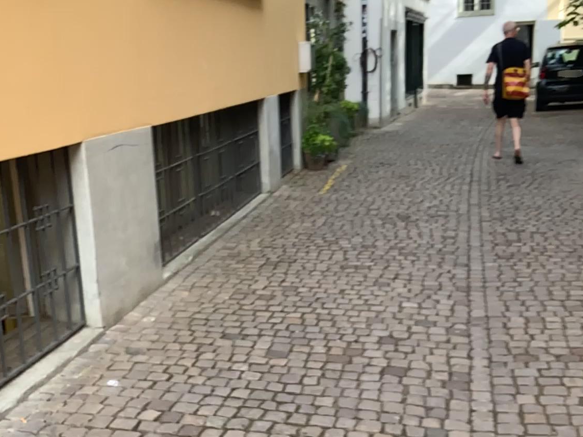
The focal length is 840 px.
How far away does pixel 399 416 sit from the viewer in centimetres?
341

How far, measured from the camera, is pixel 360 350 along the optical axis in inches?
164

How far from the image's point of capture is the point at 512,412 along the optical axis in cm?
342

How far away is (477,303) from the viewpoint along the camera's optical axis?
4.87 m

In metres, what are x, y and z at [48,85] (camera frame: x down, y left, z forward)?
(-0.61, 1.12, 3.89)

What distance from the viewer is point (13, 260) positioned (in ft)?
12.3

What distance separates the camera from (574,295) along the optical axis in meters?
4.91

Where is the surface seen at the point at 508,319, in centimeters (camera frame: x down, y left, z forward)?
(55, -119, 458)

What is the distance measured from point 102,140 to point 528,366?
2.47 m

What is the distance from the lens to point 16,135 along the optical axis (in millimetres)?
3612

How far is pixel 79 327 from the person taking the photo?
4.41 m

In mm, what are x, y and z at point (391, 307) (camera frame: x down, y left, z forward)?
(519, -581, 4853)

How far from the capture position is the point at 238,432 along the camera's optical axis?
3.27 meters
